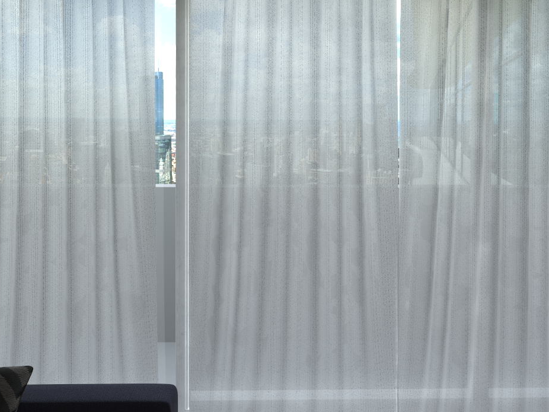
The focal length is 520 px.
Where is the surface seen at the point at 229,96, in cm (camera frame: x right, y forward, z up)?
(-23, 266, 56)

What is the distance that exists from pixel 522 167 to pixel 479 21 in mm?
804

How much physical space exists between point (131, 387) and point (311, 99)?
1600 millimetres

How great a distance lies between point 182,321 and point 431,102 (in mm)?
1802

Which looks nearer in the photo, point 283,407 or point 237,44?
point 237,44

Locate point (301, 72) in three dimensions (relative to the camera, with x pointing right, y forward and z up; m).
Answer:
(0.14, 2.75, 0.72)

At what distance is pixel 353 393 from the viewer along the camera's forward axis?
2.94 m

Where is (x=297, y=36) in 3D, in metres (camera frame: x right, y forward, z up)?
(0.12, 2.72, 0.90)

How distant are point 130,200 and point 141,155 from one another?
0.25 meters

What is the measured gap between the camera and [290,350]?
288 centimetres

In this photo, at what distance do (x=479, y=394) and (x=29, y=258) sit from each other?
2.53 meters

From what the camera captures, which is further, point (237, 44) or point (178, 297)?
point (178, 297)

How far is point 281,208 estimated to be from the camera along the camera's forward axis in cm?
280

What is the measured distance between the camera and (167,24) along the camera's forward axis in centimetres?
281

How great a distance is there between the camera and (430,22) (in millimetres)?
2723

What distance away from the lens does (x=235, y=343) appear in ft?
9.36

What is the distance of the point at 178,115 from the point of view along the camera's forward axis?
2839 mm

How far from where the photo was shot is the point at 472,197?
2786 mm

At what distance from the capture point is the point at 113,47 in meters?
2.67

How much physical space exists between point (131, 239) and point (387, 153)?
1.45m

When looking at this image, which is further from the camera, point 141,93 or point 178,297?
point 178,297
